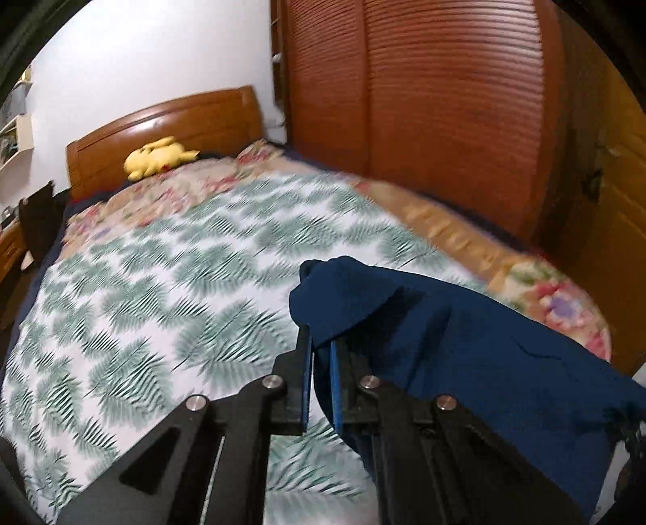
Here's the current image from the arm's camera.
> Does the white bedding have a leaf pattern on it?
Yes, it does.
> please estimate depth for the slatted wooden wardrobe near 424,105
around 61.3 centimetres
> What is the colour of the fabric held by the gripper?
Navy blue.
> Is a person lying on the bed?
No, nobody is.
